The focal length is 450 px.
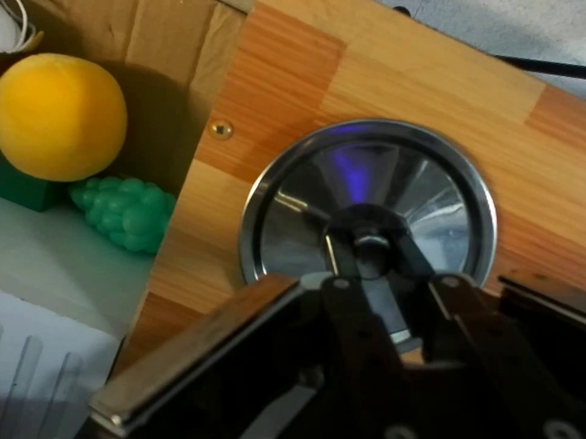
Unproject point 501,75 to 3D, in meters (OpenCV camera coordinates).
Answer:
(0.078, -0.054, 0.167)

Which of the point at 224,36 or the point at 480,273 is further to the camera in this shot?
the point at 224,36

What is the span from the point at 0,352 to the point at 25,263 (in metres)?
0.041

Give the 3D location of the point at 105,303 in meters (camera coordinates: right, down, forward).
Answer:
(-0.089, 0.041, 0.217)

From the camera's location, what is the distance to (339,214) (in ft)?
0.579

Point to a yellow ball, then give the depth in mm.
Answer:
(57, 116), 224 mm

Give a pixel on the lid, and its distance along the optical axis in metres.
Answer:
(361, 177), 0.174 metres

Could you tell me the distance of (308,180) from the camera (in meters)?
0.175

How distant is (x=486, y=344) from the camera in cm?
9.6

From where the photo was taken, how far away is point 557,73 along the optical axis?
25.22 inches

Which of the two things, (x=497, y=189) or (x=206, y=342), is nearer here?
(x=206, y=342)

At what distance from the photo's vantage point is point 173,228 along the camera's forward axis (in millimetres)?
187

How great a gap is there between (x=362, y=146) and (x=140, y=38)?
0.526ft

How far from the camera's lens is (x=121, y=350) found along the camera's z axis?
0.666 feet

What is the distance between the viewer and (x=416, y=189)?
175 millimetres

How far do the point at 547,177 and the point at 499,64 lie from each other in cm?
4.9

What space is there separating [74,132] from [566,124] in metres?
0.224

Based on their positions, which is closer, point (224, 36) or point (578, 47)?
point (224, 36)

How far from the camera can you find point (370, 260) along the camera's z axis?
15.5 cm
